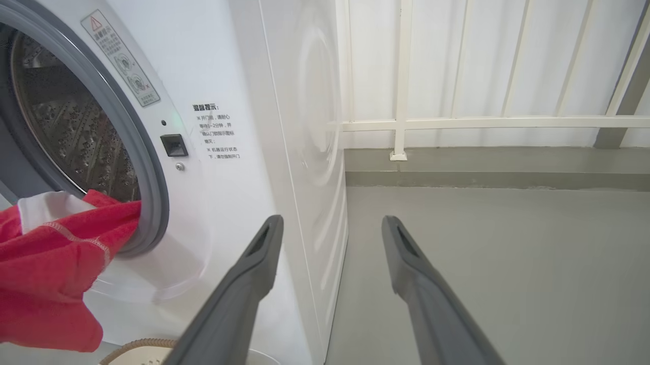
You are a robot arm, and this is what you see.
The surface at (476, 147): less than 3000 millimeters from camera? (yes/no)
yes
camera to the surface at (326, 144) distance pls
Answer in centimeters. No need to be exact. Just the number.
46
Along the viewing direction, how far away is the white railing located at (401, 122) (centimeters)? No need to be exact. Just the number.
109
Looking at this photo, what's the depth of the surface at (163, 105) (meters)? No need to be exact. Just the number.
0.23
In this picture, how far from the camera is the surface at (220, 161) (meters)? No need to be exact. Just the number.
0.22
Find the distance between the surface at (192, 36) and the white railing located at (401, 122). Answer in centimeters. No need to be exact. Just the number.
104
